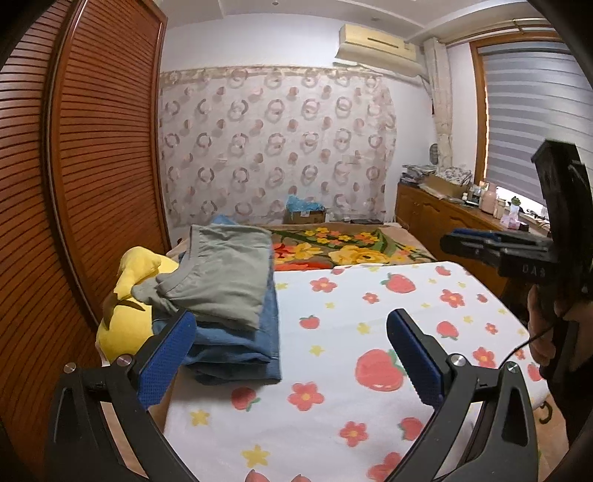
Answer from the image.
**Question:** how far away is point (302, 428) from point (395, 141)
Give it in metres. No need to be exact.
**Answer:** About 2.43 m.

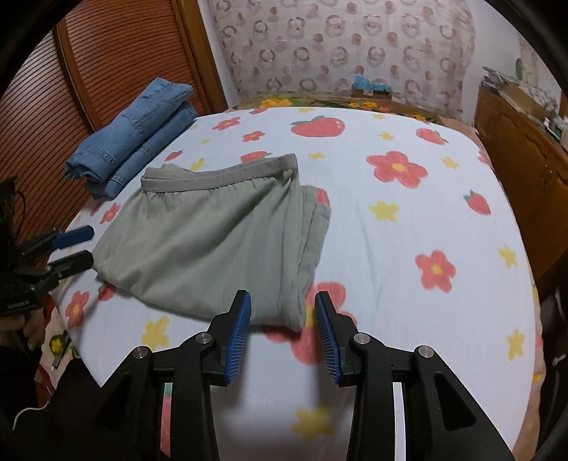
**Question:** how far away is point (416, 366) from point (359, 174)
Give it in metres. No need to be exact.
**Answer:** About 0.21 m.

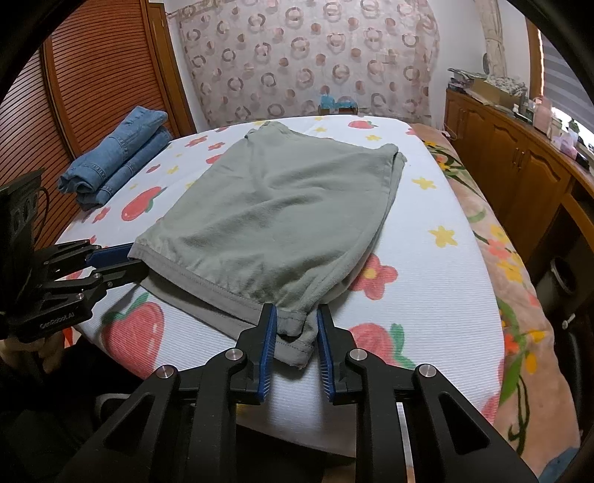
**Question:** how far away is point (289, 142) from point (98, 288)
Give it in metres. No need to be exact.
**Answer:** About 0.27 m.

